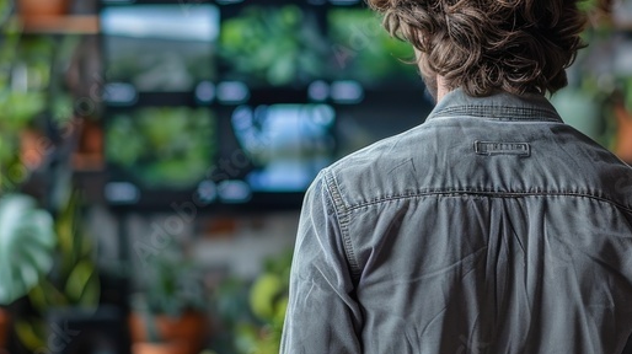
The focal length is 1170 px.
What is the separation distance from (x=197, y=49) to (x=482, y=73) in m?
2.87

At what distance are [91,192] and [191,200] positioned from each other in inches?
15.9

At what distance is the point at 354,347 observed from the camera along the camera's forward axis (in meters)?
1.24

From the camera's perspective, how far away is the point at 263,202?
410cm

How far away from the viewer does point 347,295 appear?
48.4 inches

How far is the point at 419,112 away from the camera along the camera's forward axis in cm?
411

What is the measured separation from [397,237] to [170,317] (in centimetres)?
286

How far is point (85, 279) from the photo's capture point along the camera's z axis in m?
4.08

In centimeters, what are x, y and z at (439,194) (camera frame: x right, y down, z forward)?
(13, 2, 125)

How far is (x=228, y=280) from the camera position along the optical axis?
4.29 m

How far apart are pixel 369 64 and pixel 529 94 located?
2.79 meters

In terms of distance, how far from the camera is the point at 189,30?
4.06 meters

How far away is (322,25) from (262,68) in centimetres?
26

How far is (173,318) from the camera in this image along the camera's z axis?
13.2 feet

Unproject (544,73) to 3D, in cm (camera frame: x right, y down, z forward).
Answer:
(26, -12, 130)

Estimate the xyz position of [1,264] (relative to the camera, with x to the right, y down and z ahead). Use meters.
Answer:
(-0.99, 0.28, 3.70)

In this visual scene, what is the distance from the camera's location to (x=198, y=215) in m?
4.19

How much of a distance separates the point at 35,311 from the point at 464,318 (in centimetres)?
327

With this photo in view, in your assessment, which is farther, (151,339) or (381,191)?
(151,339)

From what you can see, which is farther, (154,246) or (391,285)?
(154,246)

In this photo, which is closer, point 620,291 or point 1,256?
point 620,291
